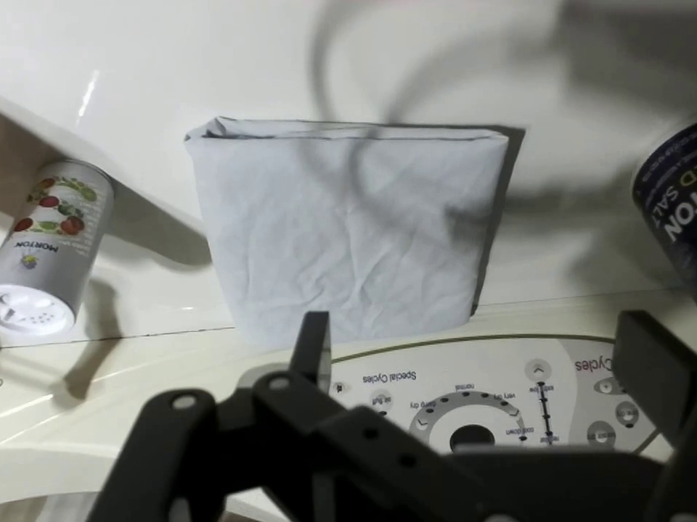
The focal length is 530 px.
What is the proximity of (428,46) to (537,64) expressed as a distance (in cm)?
5.9

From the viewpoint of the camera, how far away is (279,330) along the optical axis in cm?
39.0

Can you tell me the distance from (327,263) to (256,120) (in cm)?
9.8

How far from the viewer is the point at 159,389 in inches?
16.03

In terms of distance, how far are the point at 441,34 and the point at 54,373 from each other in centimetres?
36.5

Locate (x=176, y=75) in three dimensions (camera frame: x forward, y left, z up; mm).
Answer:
(266, 84, 91)

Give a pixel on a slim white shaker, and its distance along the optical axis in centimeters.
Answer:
[55, 235], 26.4 centimeters

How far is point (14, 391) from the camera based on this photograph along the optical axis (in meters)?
0.41

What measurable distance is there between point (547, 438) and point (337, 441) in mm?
362

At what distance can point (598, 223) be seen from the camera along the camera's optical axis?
365 millimetres

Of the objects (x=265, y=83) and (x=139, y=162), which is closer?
(x=265, y=83)

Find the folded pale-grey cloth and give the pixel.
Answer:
[351,231]

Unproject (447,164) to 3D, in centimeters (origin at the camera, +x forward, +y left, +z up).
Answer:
(28.2, -5.3, 5.2)

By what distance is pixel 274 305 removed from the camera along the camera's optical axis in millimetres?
367

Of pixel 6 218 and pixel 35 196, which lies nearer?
pixel 35 196

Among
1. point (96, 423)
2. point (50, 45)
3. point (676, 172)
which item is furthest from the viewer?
point (96, 423)

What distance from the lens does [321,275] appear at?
1.131 ft

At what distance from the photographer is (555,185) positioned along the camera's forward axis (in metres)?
0.34

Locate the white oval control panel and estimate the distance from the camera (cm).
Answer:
[481, 380], 40.8 cm

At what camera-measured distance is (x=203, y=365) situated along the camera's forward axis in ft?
1.36
